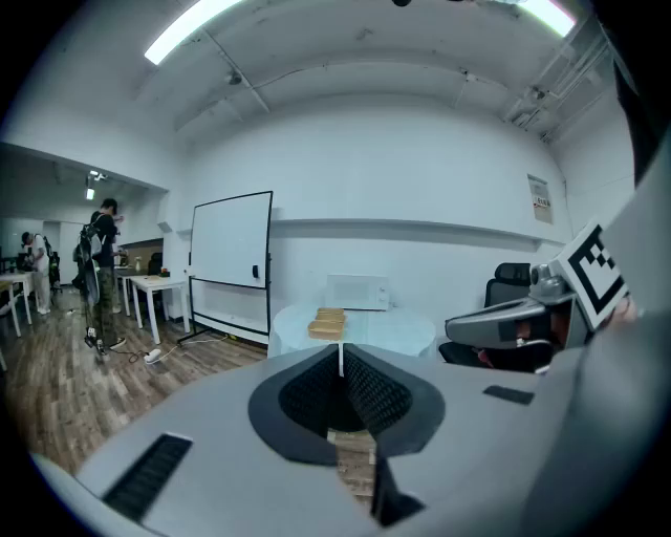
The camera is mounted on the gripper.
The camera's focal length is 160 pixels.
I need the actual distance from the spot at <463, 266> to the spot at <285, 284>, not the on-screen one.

182 cm

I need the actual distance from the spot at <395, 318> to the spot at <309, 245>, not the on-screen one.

105 cm

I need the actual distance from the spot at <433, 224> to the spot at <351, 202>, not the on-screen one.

79 cm

